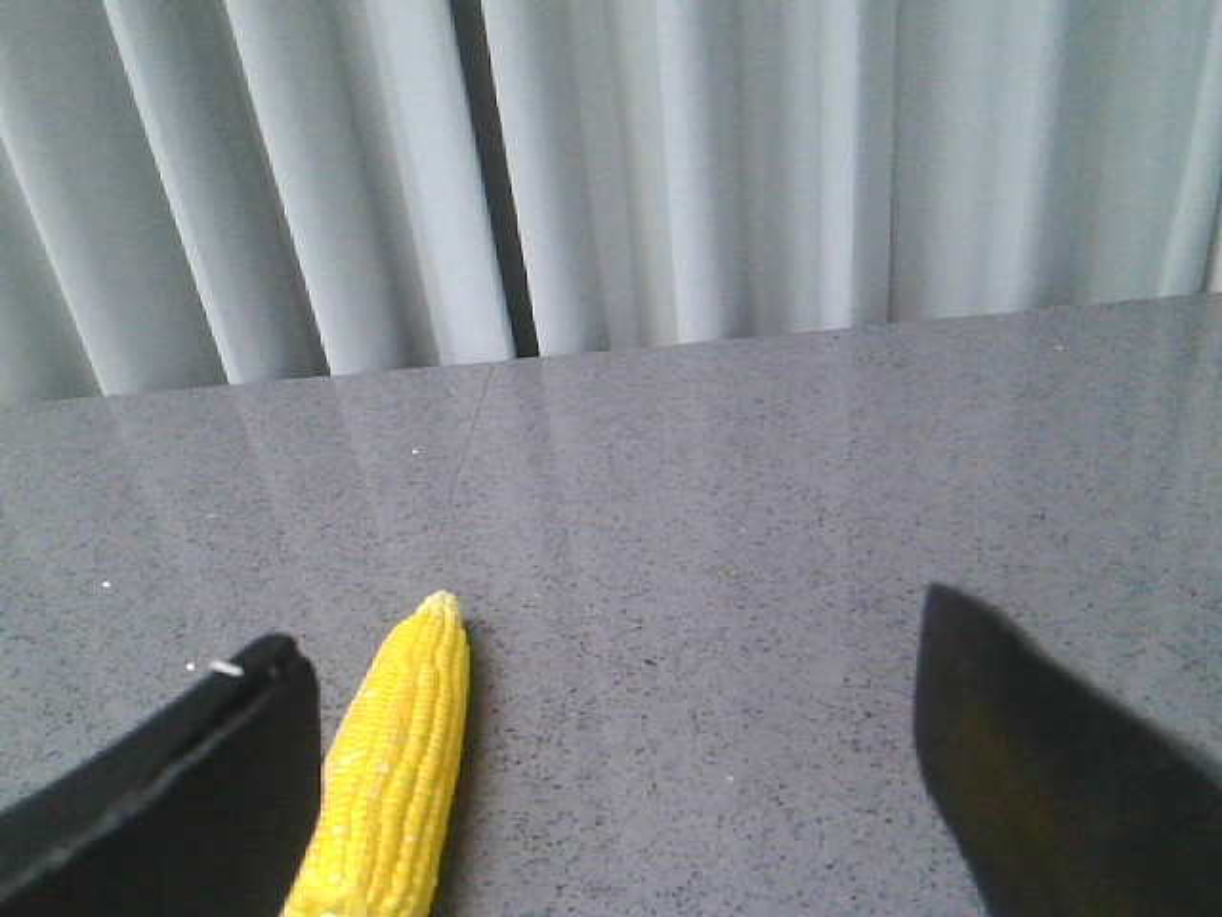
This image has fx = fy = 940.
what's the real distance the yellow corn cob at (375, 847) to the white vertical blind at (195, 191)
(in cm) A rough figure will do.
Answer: 56
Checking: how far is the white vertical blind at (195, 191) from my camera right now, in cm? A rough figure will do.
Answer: 71
